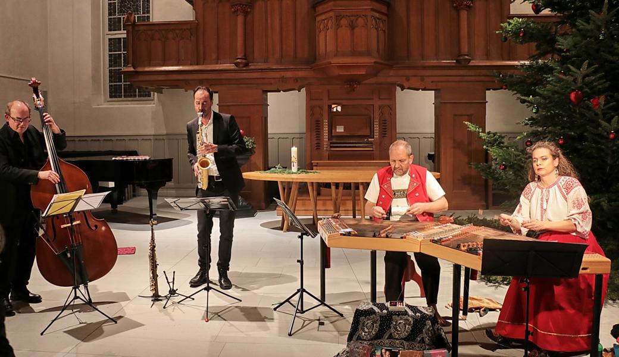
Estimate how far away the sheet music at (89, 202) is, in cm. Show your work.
Opposite edges: (73, 211), (110, 191)
True size ≈ 30.9 cm
Size in the image = √((110 − 73)² + (211 − 191)²) = 42 px
Focal length ≈ 530 px
Distance = focal length × true size / size in the image = 530 × 30.9 / 42 = 389.9 cm
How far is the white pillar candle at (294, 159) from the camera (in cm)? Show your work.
Opposite edges: (293, 146), (294, 172)
True size ≈ 38.8 cm
Size in the image = √((294 − 293)² + (172 − 146)²) = 26 px
Distance = focal length × true size / size in the image = 530 × 38.8 / 26 = 790.9 cm
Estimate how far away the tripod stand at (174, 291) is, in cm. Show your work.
Opposite edges: (165, 271), (165, 308)
True size ≈ 32.1 cm
Size in the image = 308 − 271 = 37 px
Distance = focal length × true size / size in the image = 530 × 32.1 / 37 = 459.8 cm
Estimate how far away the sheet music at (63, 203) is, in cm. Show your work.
Opposite edges: (42, 216), (85, 190)
True size ≈ 35.4 cm
Size in the image = √((85 − 42)² + (216 − 190)²) = 50 px
Distance = focal length × true size / size in the image = 530 × 35.4 / 50 = 375.2 cm
